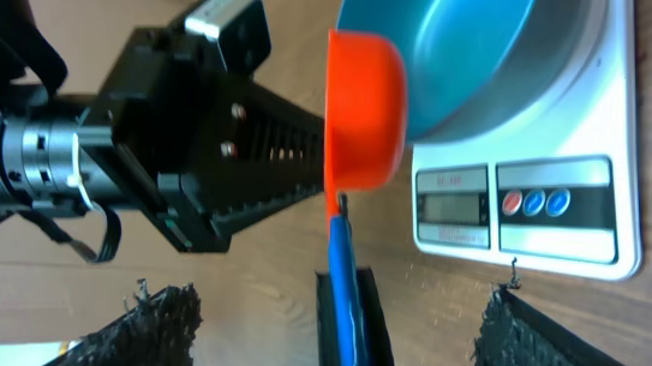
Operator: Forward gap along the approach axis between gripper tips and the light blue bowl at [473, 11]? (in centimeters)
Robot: ~21.6 cm.
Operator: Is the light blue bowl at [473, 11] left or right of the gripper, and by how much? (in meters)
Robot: 0.088 m to the right.
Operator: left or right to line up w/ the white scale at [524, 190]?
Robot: Right.
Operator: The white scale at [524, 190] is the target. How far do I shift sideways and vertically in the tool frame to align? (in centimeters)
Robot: 10.7 cm to the right, then 3.9 cm down.
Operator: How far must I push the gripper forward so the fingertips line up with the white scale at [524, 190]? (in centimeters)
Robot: ~13.5 cm.
